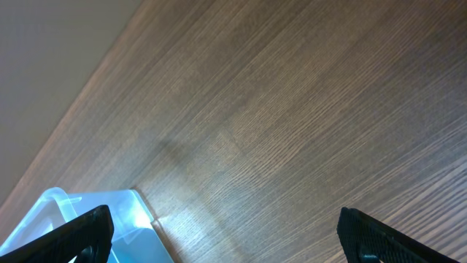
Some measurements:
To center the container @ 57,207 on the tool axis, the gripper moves 0.234 m left and 0.153 m down.
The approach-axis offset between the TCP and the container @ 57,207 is 0.169 m.
